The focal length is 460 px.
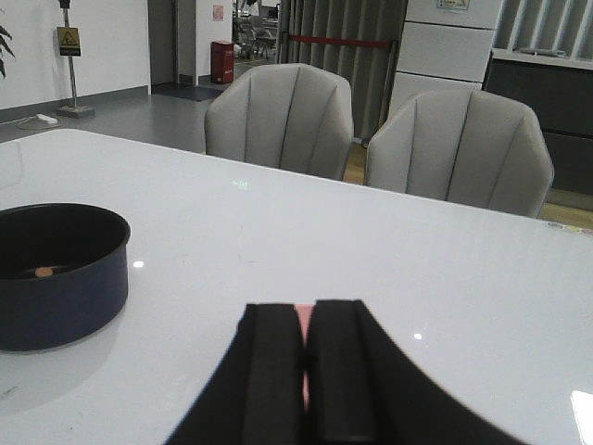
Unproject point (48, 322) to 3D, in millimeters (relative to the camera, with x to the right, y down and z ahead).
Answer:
(-227, 102, 427)

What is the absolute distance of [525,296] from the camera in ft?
2.010

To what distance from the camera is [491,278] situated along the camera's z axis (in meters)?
0.646

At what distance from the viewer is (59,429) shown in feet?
1.200

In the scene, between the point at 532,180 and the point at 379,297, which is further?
the point at 532,180

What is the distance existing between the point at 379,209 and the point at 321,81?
71.4 centimetres

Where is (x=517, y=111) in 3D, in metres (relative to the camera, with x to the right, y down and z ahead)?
(0.599, -0.268, 1.234)

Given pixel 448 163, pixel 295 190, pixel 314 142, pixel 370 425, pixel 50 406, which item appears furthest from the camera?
pixel 314 142

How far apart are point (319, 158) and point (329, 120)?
115 mm

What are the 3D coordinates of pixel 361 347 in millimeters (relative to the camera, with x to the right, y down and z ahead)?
(14, 29, 97)

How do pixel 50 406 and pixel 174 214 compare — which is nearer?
pixel 50 406

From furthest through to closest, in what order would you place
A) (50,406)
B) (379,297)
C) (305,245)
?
(305,245) → (379,297) → (50,406)

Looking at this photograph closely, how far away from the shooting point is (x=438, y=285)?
0.618 meters

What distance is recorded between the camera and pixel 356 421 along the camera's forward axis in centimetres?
7.9

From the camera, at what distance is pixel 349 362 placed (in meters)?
0.093

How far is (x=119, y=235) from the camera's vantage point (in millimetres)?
522

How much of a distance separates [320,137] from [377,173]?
0.228 m

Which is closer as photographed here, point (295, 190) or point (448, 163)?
point (295, 190)

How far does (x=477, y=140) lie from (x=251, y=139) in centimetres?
68.1

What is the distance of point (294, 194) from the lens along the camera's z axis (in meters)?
0.872

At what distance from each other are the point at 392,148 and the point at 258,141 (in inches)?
17.51

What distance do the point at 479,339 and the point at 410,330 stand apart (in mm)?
77

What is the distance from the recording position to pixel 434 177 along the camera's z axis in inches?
51.93
